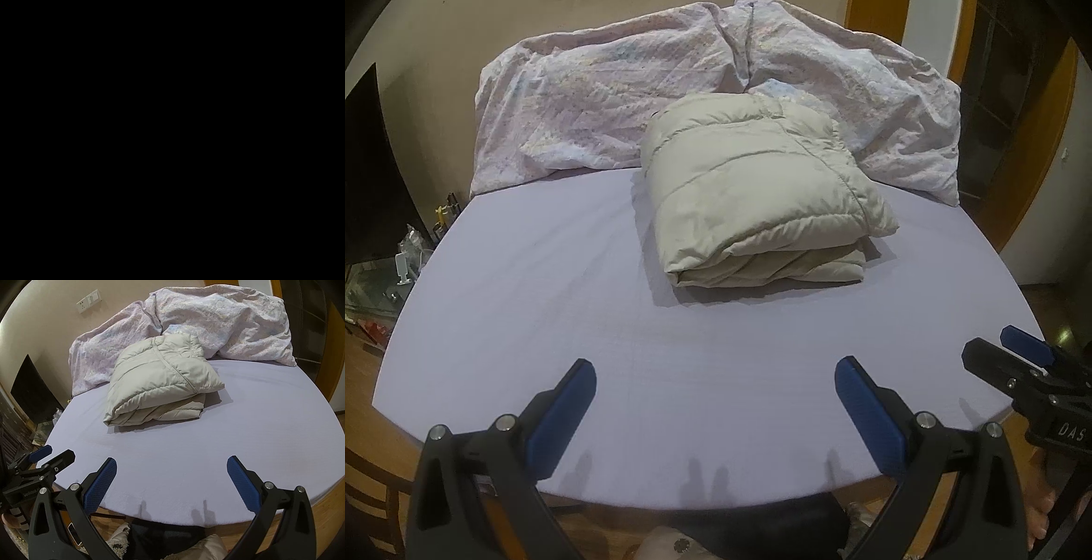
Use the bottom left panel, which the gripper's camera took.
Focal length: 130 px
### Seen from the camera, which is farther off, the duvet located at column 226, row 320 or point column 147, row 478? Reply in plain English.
Of the duvet located at column 226, row 320 and point column 147, row 478, the one with the larger depth is the duvet located at column 226, row 320.

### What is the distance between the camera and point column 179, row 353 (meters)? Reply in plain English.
Point column 179, row 353 is at a depth of 0.33 meters.

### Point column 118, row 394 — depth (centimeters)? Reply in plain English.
Seen from the camera, point column 118, row 394 lies at a depth of 29 centimeters.

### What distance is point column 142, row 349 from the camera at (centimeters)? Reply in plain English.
Point column 142, row 349 has a depth from the camera of 37 centimeters.

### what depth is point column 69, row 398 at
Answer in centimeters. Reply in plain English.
From the lens, point column 69, row 398 is about 98 centimeters away.

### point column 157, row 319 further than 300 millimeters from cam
yes

